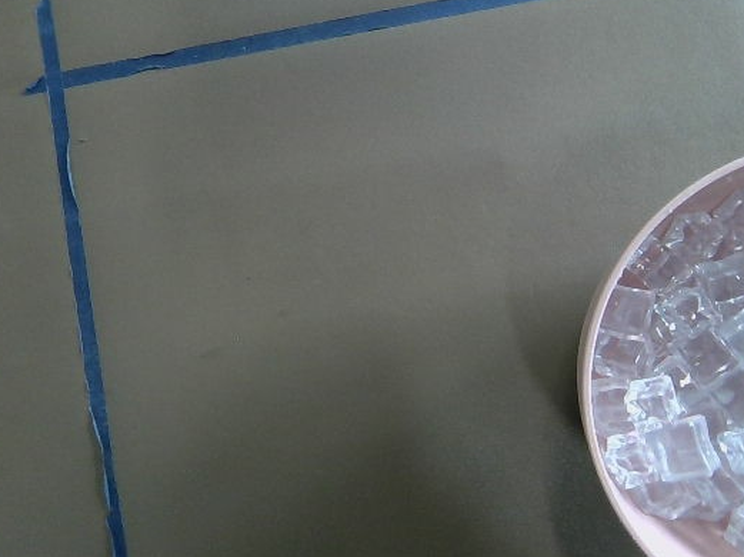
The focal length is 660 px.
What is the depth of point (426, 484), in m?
0.369
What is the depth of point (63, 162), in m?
0.388
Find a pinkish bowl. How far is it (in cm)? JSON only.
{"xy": [690, 550], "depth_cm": 30.3}
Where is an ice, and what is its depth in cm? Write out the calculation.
Position in the image: (680, 446)
Edge pixels: (653, 460), (709, 440)
Size in pixels = sqrt((709 - 653)^2 + (460 - 440)^2) = 59 px
Actual size: about 2.7 cm
Depth = focal length * actual size / size in pixels = 660 * 2.7 / 59 = 30.2 cm
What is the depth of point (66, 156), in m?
0.388
